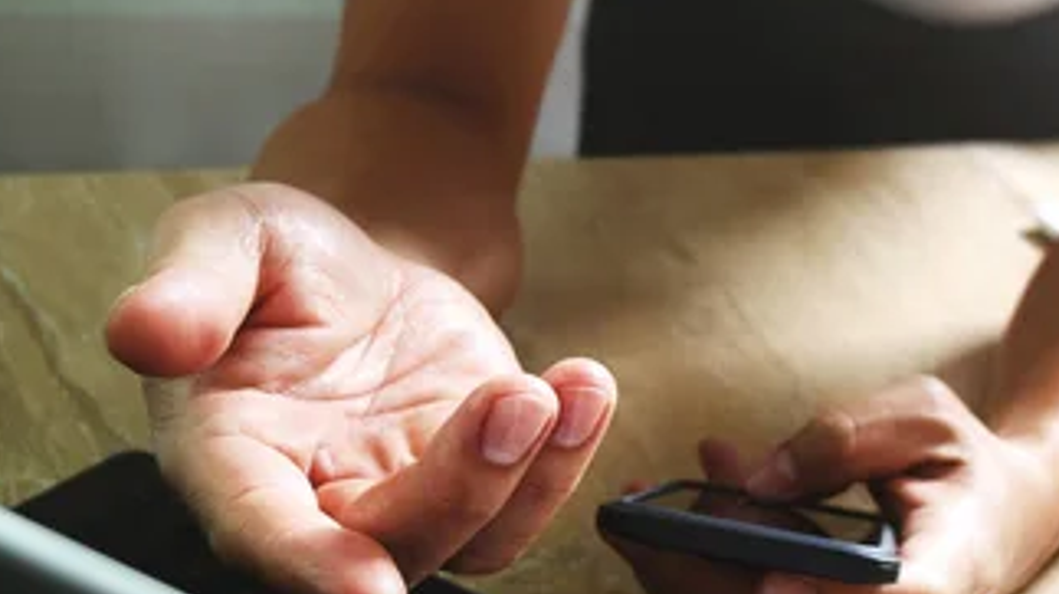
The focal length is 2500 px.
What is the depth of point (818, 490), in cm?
102.0
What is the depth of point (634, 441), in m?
1.064
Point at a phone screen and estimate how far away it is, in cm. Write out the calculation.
Position in the image: (768, 513)
Opposite edges: (637, 497), (880, 530)
Apparent size = √((880 - 637)² + (530 - 497)²) = 245 px
Physical size ≈ 10.1 cm
Depth = focal length × physical size / apparent size = 2500 × 10.1 / 245 = 103.1 cm
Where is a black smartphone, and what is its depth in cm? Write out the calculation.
Position in the image: (759, 533)
Opposite edges: (601, 507), (899, 556)
Apparent size = √((899 - 601)² + (556 - 507)²) = 302 px
Physical size ≈ 11.3 cm
Depth = focal length × physical size / apparent size = 2500 × 11.3 / 302 = 93.5 cm
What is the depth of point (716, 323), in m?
1.140
